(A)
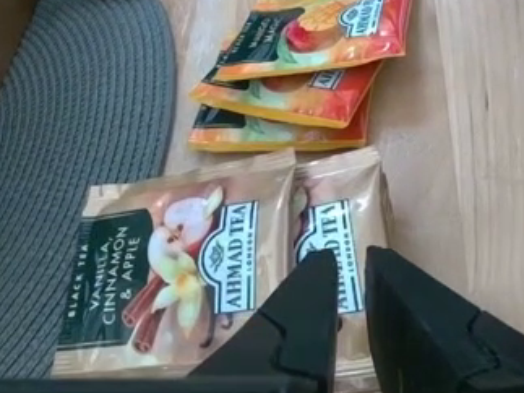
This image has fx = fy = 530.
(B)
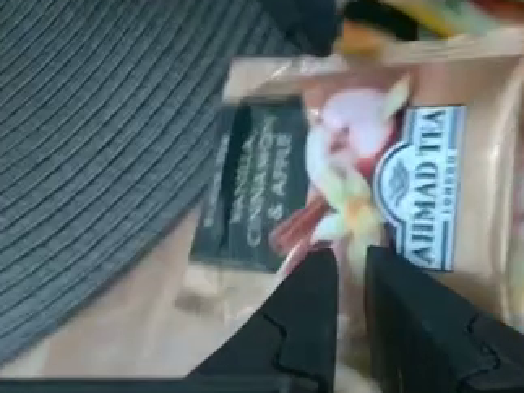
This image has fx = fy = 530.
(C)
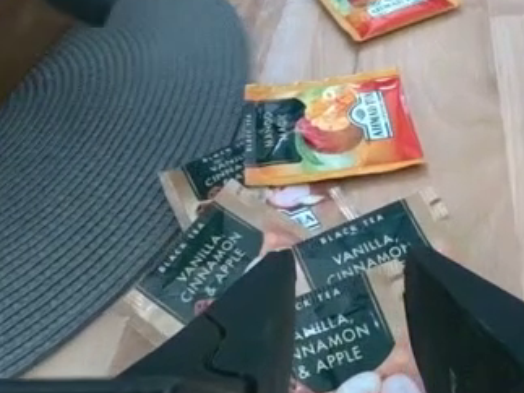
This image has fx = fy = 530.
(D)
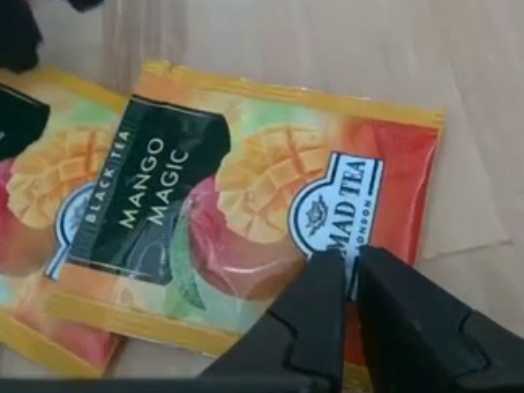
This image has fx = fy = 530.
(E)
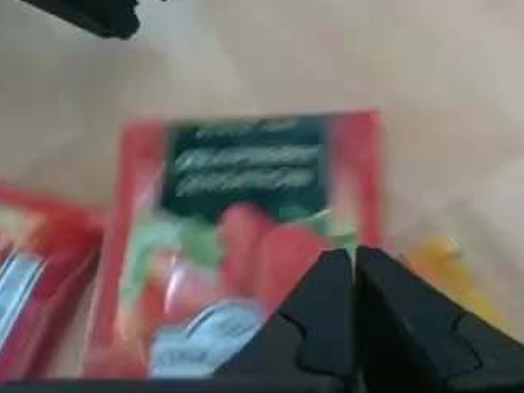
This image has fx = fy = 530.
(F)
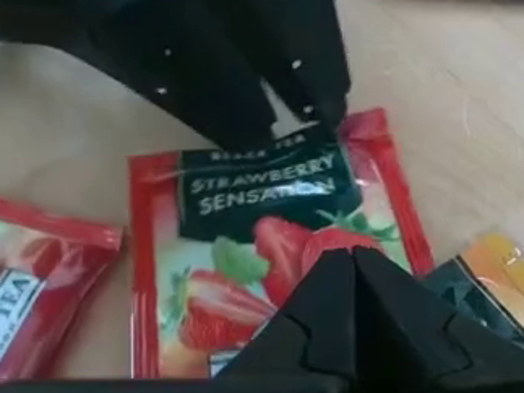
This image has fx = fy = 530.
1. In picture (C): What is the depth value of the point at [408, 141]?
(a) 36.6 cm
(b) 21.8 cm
(b)
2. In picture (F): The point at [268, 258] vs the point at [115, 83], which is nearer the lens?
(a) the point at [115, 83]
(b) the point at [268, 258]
(b)
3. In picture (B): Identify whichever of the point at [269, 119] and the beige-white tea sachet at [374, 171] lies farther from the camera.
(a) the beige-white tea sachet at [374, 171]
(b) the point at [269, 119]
(b)
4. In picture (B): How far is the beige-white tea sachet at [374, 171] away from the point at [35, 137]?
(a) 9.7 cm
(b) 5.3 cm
(a)
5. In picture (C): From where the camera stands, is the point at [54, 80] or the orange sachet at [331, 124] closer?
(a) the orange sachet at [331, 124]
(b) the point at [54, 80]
(a)
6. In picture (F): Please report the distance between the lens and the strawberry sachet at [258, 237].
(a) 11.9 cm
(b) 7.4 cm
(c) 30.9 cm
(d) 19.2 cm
(a)
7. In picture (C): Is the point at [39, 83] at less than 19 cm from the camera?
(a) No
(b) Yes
(a)
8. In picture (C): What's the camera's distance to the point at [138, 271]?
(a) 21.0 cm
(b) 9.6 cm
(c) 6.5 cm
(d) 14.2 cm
(a)
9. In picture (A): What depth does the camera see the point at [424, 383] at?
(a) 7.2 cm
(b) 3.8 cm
(a)
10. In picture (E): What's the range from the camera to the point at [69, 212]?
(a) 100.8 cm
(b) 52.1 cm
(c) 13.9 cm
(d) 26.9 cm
(c)
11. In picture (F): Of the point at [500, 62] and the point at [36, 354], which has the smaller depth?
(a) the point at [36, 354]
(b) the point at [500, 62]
(a)
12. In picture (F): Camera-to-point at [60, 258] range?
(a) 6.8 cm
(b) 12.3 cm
(b)
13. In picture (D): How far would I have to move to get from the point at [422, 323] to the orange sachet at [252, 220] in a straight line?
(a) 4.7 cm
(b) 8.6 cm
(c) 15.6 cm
(a)
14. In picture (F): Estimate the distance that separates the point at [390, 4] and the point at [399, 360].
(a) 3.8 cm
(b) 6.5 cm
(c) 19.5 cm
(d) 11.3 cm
(d)
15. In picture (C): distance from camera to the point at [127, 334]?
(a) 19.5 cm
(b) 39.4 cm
(a)
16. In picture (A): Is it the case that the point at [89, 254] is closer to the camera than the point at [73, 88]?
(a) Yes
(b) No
(a)
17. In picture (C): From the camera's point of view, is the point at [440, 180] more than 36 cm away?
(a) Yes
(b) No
(b)
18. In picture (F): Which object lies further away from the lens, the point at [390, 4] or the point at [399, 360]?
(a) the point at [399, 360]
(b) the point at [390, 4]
(b)
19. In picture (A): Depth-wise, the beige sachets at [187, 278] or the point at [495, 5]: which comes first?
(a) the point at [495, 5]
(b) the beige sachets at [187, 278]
(b)
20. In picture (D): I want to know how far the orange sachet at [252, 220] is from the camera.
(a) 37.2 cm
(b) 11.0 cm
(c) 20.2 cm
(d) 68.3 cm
(b)
